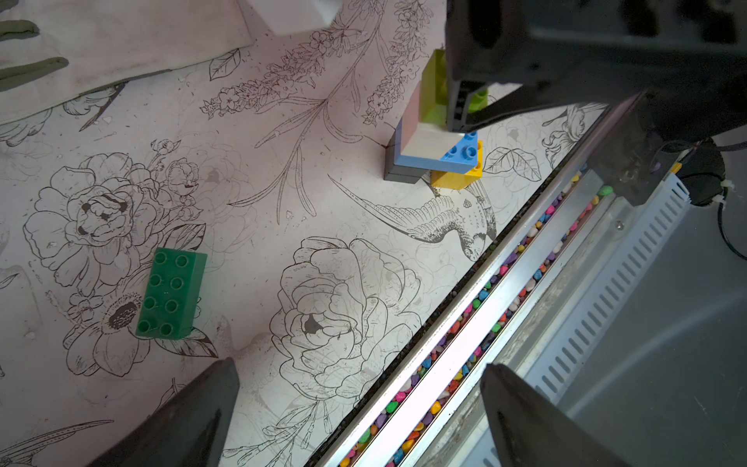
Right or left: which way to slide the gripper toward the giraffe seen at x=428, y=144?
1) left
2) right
2)
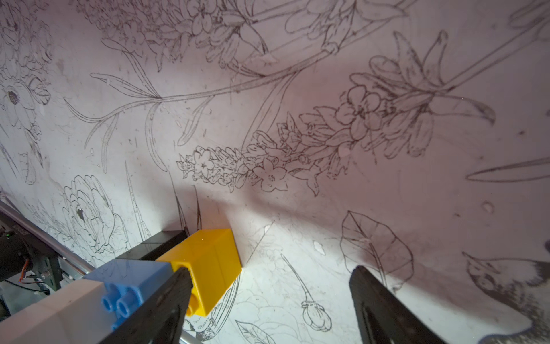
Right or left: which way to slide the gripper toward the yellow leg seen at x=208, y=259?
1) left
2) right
1)
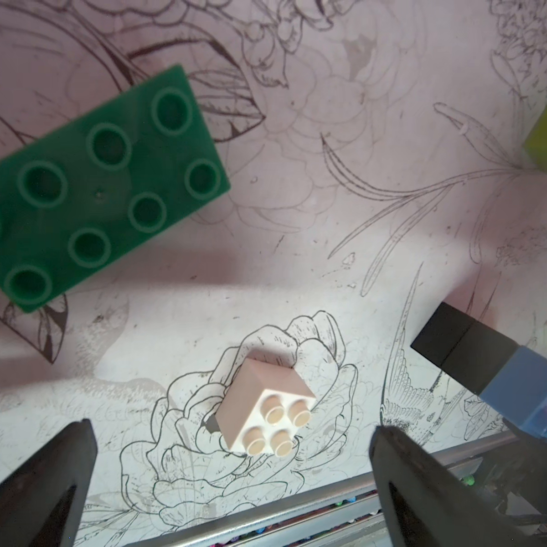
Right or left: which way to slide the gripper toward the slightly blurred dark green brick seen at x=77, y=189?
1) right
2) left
2)
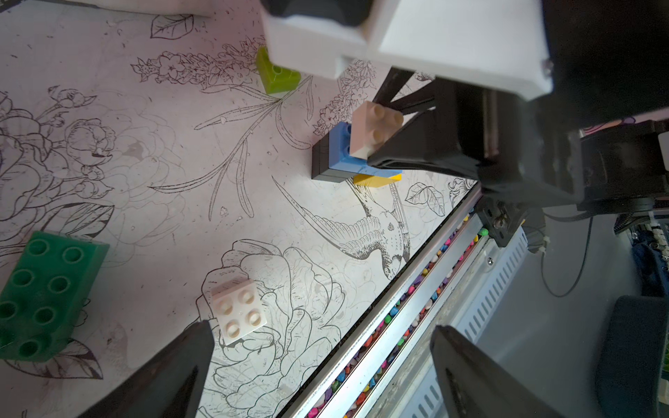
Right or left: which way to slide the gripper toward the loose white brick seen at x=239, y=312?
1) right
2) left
2)
